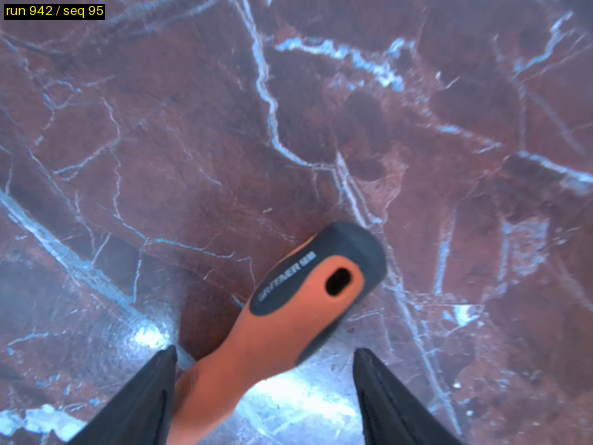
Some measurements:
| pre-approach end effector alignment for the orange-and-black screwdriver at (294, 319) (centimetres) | right 1; up 3 |
